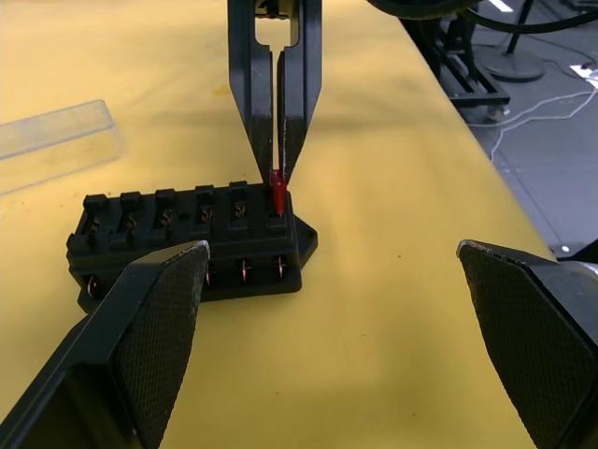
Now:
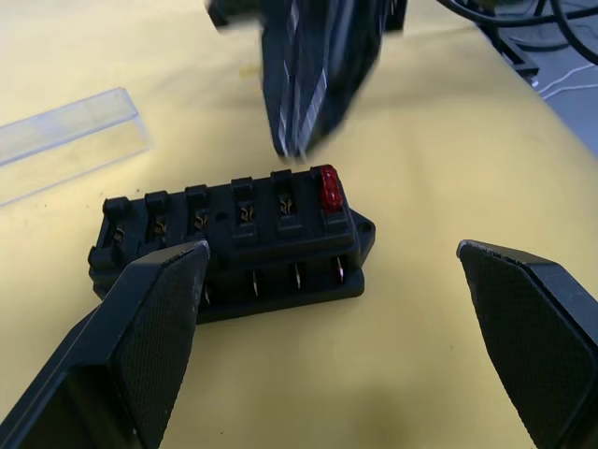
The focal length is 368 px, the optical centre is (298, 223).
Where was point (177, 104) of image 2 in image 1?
[153, 117]
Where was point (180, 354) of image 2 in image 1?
on the gripper
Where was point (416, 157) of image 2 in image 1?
[361, 174]
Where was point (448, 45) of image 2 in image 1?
[403, 76]
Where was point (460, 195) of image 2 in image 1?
[394, 209]
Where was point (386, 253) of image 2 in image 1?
[325, 256]
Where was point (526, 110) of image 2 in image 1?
[462, 138]
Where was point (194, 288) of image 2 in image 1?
on the gripper
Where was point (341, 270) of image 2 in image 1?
[281, 268]
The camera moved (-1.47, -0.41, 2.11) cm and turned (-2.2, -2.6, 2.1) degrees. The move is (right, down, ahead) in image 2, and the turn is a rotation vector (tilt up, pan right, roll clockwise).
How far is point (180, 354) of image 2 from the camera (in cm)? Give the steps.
Same point in image 1: it moves with the camera, so can't triangulate
Depth by eye: about 8.1 cm
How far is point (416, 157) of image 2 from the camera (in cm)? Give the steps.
Same point in image 1: (361, 174)
Lens distortion: small
Corrected for the turn = (361, 174) rotated by (2.2, 2.6, -2.1) degrees = (377, 156)
Disparity in x = 377 - 416 = -39 px
Pixels from centre = 377 - 298 = 79 px
Depth = (focal length * move right - pixels from centre * move ahead) / disparity = (368 * (-1.47) - 79 * 2.11) / (-39) = (-540.96 - 166.69) / (-39) = -707.65 / (-39) = 18.1 cm
